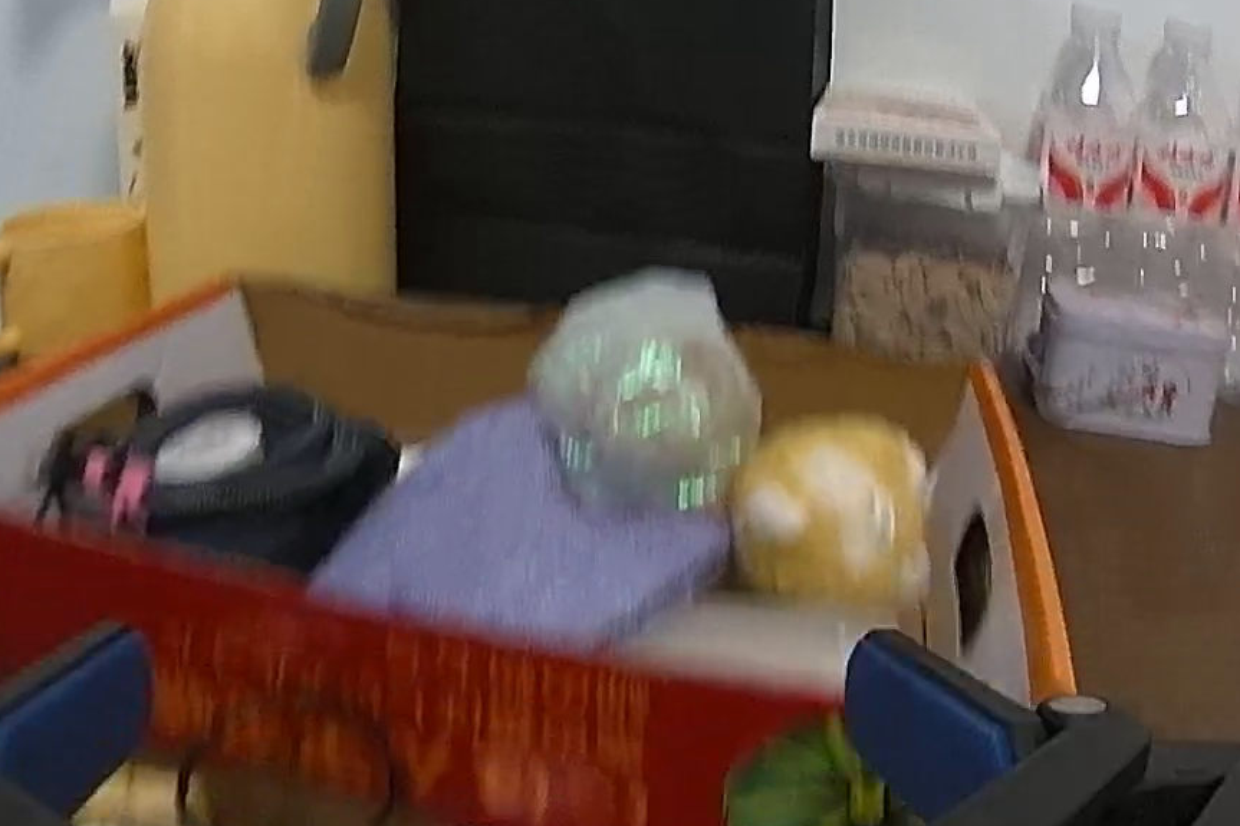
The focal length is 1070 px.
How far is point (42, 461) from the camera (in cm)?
35.2
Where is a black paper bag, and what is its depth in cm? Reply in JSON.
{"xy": [617, 49], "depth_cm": 58.2}
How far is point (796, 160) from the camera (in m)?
0.55
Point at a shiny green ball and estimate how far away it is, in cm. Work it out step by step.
Pixel: (645, 404)
Opposite edges: (602, 283), (690, 512)
Apparent size = √((690 - 602)² + (512 - 283)²) = 245 px
True size ≈ 7.1 cm
Distance from the camera = focal length · true size / apparent size = 1070 · 7.1 / 245 = 31.0 cm
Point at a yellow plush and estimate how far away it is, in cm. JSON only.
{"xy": [839, 504], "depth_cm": 26.8}
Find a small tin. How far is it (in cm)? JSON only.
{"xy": [1127, 365], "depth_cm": 49.9}
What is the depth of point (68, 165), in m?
0.89
